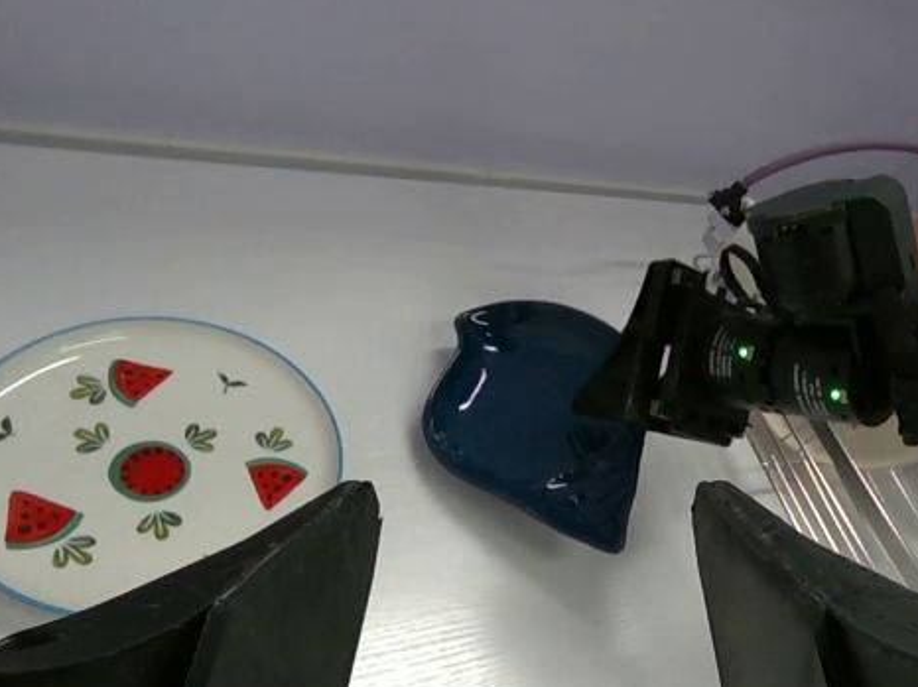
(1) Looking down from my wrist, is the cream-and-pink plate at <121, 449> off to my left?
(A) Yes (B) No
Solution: A
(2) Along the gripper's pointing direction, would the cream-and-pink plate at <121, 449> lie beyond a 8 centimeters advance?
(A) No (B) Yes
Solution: B
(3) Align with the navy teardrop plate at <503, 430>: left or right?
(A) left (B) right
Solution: A
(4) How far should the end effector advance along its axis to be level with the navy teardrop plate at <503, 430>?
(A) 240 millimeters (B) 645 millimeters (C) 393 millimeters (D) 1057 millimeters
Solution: A
